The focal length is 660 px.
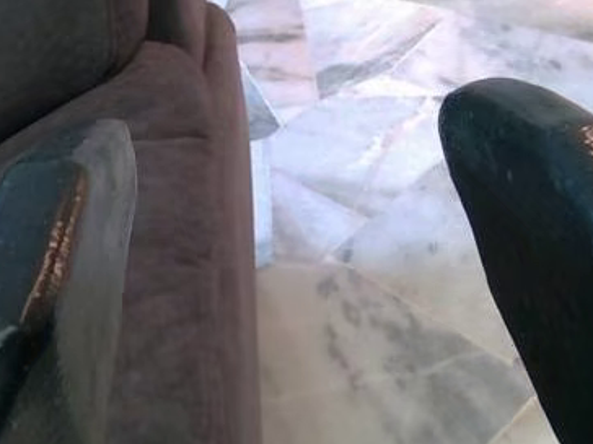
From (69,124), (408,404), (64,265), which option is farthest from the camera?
(408,404)

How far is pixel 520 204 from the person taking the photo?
0.080 metres

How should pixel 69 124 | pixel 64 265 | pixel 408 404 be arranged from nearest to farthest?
pixel 64 265 → pixel 69 124 → pixel 408 404

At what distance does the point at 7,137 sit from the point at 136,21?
13.7 centimetres

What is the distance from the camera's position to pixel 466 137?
94mm

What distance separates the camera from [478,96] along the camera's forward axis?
0.303 ft

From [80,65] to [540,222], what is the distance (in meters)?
0.465

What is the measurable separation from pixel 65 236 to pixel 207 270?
13.56 inches

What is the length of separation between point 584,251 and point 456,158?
0.107 ft

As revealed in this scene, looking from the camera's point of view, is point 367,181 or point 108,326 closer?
point 108,326

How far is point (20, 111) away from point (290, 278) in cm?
67.1

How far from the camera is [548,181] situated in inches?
2.90

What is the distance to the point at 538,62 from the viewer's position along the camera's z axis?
4.658 feet

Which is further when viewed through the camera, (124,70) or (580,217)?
(124,70)

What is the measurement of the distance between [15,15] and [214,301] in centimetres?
25.4

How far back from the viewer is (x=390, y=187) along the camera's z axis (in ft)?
3.982

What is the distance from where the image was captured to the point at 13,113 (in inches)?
18.84

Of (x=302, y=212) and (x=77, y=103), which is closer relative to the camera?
(x=77, y=103)

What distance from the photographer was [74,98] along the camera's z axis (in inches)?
19.39

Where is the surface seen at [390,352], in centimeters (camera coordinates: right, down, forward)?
(13.0, 18.2, 98.0)

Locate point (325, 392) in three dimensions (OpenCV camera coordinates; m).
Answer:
(0.037, 0.234, 0.948)

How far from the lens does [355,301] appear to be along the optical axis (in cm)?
104.9

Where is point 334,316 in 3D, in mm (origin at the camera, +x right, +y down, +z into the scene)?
(56, 141, 1035)
